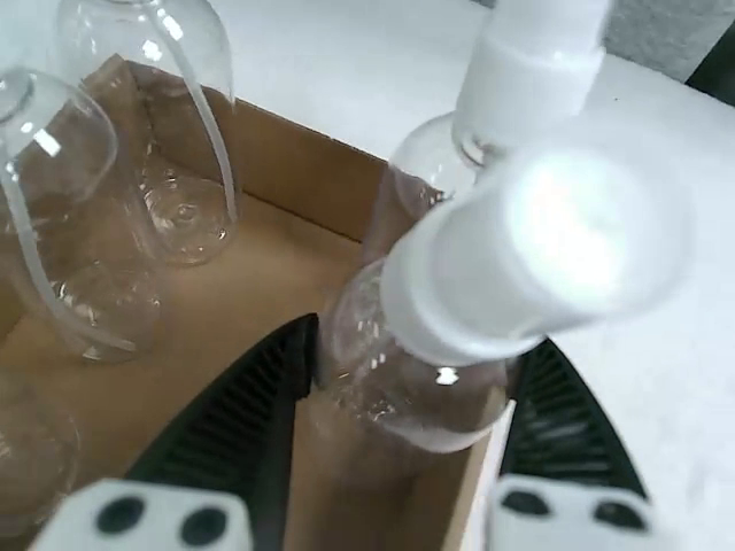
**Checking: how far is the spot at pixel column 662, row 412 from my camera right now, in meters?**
0.224 meters.

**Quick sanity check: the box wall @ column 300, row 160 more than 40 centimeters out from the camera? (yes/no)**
No.

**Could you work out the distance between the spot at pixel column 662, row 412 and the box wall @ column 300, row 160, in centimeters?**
18.5 centimeters.

